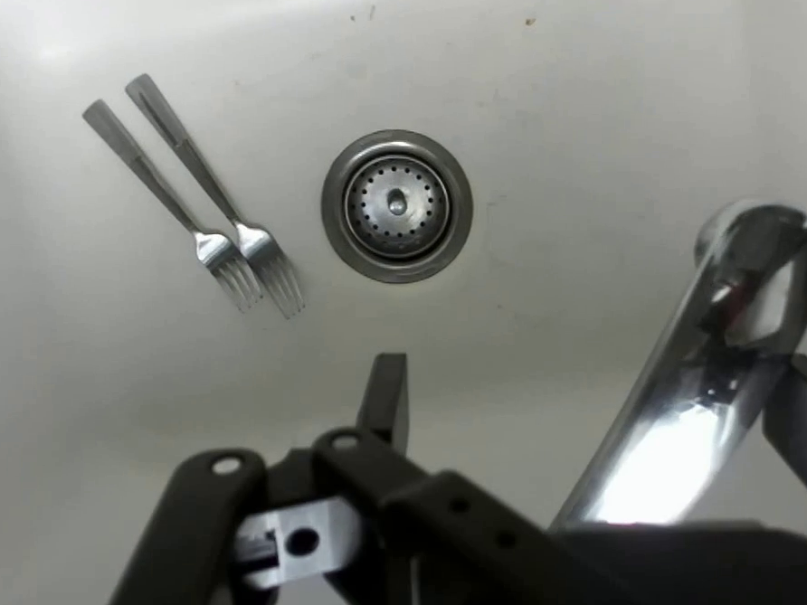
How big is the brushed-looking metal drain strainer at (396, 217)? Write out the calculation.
Physical span ≈ 11.4 cm
Edges: (396, 130), (396, 282)
Span in pixels = 282 - 130 = 152 px
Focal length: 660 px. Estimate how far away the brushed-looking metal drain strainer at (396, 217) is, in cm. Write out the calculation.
Distance from the camera = focal length * physical span / span in pixels = 660 * 11.4 / 152 = 49.5 cm
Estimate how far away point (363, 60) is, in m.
0.48
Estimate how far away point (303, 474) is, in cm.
11.4
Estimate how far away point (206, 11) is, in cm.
47.8
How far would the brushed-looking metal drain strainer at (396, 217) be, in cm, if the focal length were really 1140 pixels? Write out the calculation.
Distance from the camera = focal length * physical span / span in pixels = 1140 * 11.4 / 152 = 85.5 cm
